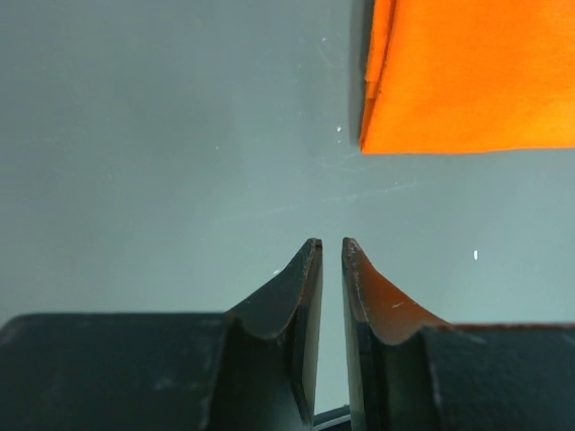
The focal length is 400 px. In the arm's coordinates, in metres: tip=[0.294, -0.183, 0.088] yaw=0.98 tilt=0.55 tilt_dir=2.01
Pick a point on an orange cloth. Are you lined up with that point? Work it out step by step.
Orange cloth: pixel (505, 55)
Spot straight below the gripper: (291, 182)
Offset right in the image ≈ 0.109 m
Offset up in the image ≈ 0.064 m
Image right, in the arm's axes = (cos(yaw), sin(yaw)) = (cos(0.98), sin(0.98)) = (0.557, 0.830)
Image up, in the arm's axes = (-sin(yaw), cos(yaw)) = (-0.830, 0.557)
Move = offset right × image right + offset up × image up = 0.109 × (0.557, 0.830) + 0.064 × (-0.830, 0.557) = (0.008, 0.126) m
New position = tip + move = (0.294, -0.183) + (0.008, 0.126) = (0.302, -0.057) m
Distance to move = √(0.008² + 0.126²) = 0.126 m
Lined up (within 0.02 m)? 0.126 ≥ 0.02, so no
